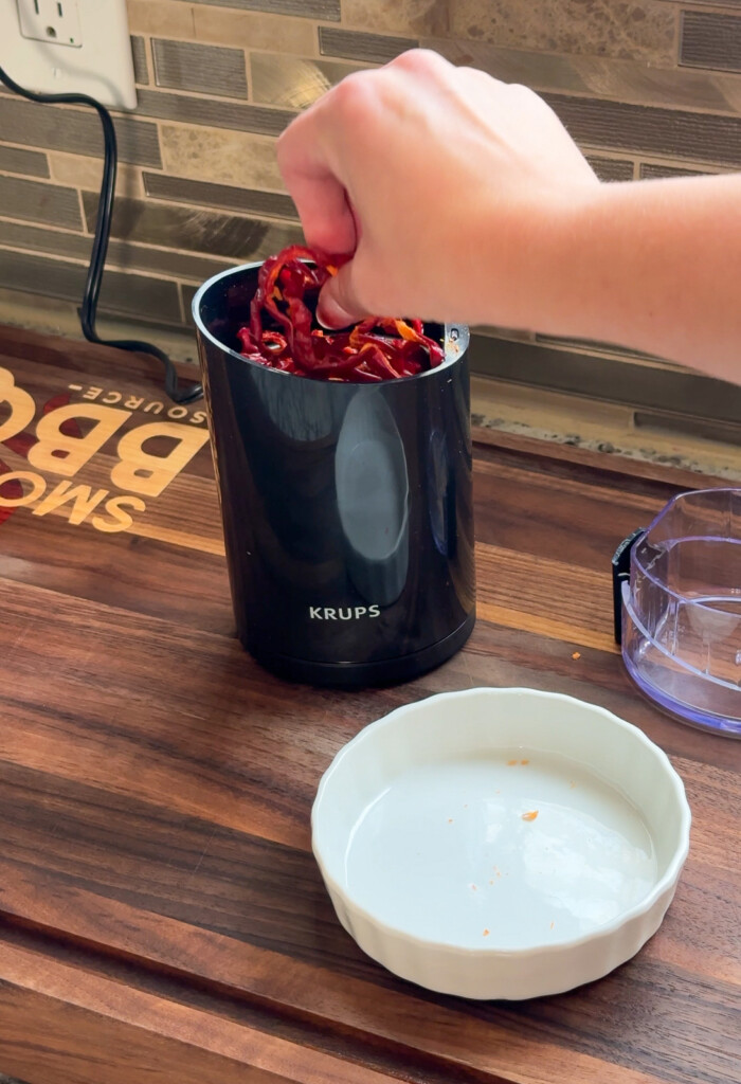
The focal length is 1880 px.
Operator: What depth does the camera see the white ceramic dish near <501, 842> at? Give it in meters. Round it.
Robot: About 0.63 meters
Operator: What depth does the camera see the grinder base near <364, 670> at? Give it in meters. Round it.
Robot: About 0.68 meters
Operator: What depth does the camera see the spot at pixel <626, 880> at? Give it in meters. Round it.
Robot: About 0.61 meters
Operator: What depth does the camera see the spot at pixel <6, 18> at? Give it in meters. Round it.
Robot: About 0.89 meters
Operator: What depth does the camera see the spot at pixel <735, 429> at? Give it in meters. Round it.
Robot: About 0.83 meters
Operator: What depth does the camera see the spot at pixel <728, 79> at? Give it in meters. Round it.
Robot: About 0.75 meters
